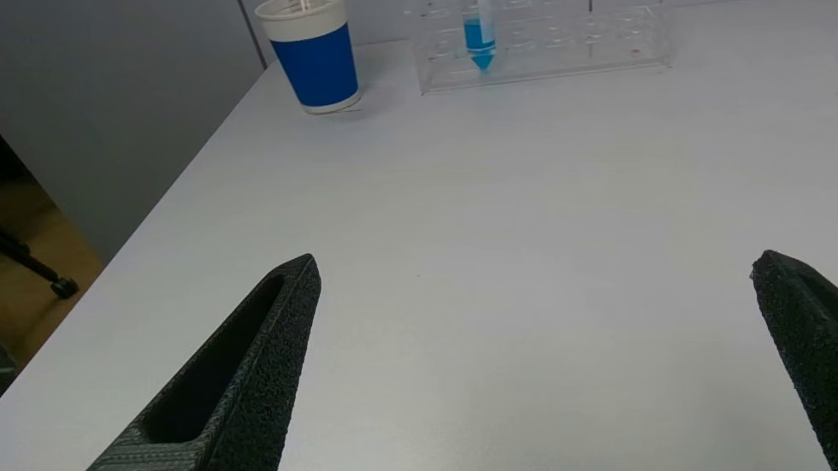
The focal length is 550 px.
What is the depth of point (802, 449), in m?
0.22
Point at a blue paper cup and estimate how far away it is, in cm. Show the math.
Position in the image: (305, 32)
Edge pixels: (279, 60), (351, 43)
Apparent span = sqrt((351 - 279)**2 + (60 - 43)**2) = 74 px
Actual span ~ 6.4 cm
Distance from the camera = focal length * actual span / apparent span = 550 * 6.4 / 74 = 47.6 cm
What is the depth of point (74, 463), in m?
0.26
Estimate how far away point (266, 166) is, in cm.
45.5
